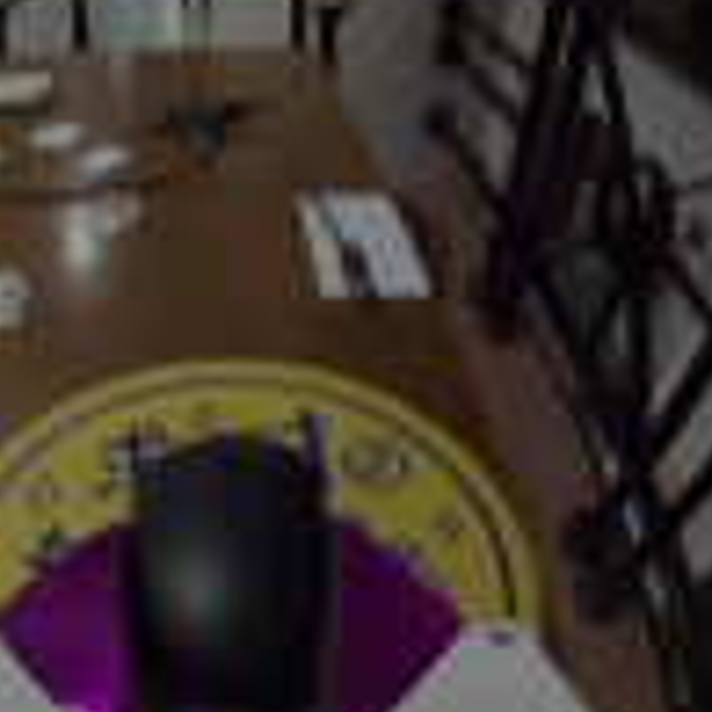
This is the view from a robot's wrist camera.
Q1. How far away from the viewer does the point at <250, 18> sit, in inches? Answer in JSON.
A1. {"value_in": 62.0}

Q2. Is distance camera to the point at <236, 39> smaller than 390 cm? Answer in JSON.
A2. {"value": true}

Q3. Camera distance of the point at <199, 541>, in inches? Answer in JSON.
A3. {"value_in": 5.1}

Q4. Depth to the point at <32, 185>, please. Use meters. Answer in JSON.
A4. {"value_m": 0.374}

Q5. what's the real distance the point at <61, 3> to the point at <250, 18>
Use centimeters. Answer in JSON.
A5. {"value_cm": 287.8}

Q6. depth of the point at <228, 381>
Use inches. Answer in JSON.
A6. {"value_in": 10.9}

